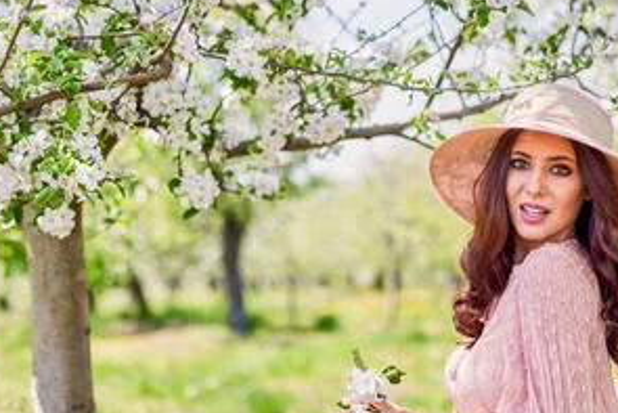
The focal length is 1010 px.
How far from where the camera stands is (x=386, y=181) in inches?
1710

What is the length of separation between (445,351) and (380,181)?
74.3ft

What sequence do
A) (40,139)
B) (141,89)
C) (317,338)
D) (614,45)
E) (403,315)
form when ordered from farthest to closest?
(403,315) > (317,338) > (614,45) > (141,89) > (40,139)

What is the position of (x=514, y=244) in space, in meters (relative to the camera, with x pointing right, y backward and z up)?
(0.84, -4.14, -0.16)

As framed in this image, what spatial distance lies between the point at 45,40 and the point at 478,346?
6.41 feet

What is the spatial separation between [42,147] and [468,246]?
5.72 feet

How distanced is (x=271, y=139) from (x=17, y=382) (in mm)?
12667

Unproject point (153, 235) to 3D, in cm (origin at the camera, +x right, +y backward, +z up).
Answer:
(-485, -3149, -92)

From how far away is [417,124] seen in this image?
4.58m

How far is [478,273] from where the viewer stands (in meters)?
4.12

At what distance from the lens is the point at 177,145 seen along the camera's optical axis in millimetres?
4422

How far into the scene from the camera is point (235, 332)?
1173 inches

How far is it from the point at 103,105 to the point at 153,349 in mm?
24122

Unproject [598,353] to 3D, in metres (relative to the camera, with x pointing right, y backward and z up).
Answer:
(1.08, -3.74, -0.55)

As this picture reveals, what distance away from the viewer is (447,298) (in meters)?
49.3

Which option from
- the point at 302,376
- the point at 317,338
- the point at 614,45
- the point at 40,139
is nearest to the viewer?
the point at 40,139

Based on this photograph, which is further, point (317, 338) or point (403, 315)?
point (403, 315)

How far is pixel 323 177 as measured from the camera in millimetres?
28689

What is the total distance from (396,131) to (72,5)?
5.87 ft

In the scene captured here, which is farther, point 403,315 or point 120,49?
point 403,315

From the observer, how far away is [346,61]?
4705mm

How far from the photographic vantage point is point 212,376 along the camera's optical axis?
17.9 m

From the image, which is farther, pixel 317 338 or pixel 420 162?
pixel 420 162
